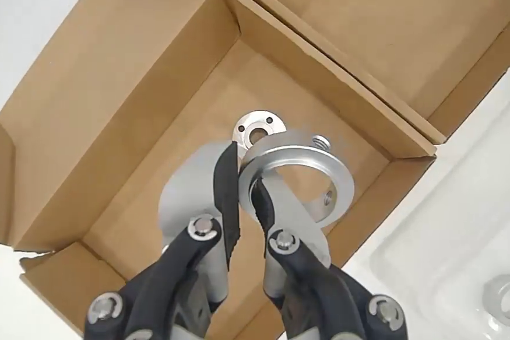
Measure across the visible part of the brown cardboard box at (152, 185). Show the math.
Real span ≈ 32.3 cm
Endpoints: (53, 308), (283, 24)
Span in pixels = √((283 − 53)² + (308 − 24)²) = 365 px
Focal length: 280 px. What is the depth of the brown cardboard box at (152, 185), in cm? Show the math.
Distance from the camera = focal length × real span / span in pixels = 280 × 32.3 / 365 = 24.8 cm
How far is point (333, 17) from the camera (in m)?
0.282
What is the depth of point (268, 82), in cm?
28.8
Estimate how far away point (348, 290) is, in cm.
7.6
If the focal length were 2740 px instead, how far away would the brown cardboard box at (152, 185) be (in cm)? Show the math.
Distance from the camera = focal length × real span / span in pixels = 2740 × 32.3 / 365 = 242.5 cm
